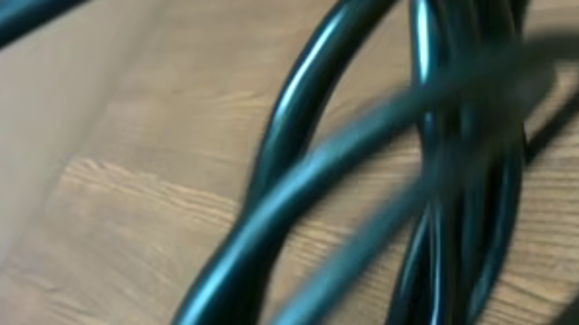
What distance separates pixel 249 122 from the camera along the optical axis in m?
0.697

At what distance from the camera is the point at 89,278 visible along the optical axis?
76.8 centimetres

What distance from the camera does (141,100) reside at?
3.046 feet

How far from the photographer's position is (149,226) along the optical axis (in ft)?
2.407

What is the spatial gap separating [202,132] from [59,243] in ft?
0.872

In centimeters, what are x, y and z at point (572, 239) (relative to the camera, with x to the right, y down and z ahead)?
(16.9, 4.6, 35.5)

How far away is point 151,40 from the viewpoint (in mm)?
1026

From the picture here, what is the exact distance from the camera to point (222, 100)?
0.767m

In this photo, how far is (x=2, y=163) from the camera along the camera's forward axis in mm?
967

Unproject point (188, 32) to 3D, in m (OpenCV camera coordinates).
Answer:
(-0.132, -0.178, 0.943)

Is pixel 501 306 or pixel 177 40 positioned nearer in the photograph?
pixel 501 306

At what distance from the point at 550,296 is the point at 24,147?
82.3cm

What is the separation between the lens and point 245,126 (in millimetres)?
698

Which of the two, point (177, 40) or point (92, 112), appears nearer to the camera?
point (177, 40)

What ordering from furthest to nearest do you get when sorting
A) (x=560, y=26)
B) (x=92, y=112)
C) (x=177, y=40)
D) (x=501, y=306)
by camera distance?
(x=92, y=112) > (x=177, y=40) > (x=560, y=26) > (x=501, y=306)

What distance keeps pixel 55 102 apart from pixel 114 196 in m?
0.239

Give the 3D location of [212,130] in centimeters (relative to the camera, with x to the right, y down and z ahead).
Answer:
(-8.1, -3.4, 74.5)

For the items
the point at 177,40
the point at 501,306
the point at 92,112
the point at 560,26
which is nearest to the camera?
the point at 501,306

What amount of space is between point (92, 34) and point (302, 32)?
1.412 feet

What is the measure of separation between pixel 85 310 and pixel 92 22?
1.530ft

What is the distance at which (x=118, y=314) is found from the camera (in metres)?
0.684
